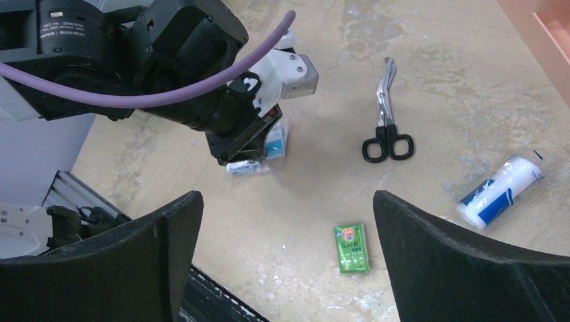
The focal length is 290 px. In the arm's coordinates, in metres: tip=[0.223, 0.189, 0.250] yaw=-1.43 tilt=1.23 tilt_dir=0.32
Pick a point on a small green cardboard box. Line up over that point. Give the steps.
Small green cardboard box: pixel (351, 248)
Spot straight below the gripper: (377, 228)
Offset right in the image: about -0.029 m
Offset up in the image: about -0.023 m
Image right, in the arm's axes = (cos(yaw), sin(yaw)) = (cos(-1.43), sin(-1.43)) = (0.140, -0.990)
Image up, in the arm's axes = (-sin(yaw), cos(yaw)) = (0.990, 0.140)
Move = offset right * image right + offset up * image up = -0.029 * (0.140, -0.990) + (-0.023) * (0.990, 0.140) = (-0.027, 0.025) m
Goal = tip + move = (0.223, 0.189) + (-0.027, 0.025) = (0.196, 0.214) m
Length of the move = sqrt((-0.027)^2 + 0.025^2) = 0.037 m
Already lined up (within 0.02 m)? 0.037 >= 0.02, so no
